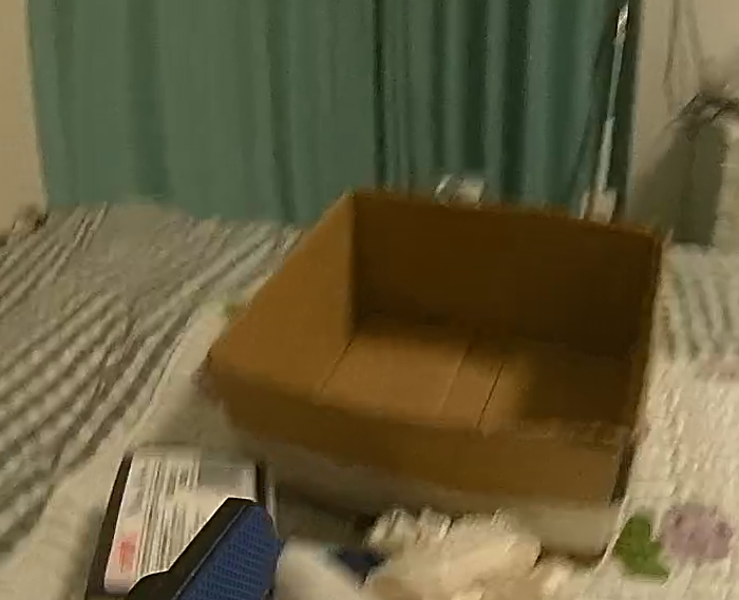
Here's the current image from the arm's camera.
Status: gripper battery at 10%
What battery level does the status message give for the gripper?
10%
How much distance separates the camera from the spot at <253, 217> in m?
1.58 m
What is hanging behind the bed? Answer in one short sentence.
A green curtain is hanging behind the bed.
Depth to the spot at <176, 508>, please. Measure in m.
0.28 m
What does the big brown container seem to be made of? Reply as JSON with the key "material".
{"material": "cardboard"}
The spot at <547, 38> or the spot at <467, 561>: which one is farther away from the camera?
the spot at <547, 38>
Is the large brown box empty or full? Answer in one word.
Empty
The spot at <529, 329> and the spot at <467, 1>: which one is nearer to the camera?
the spot at <529, 329>
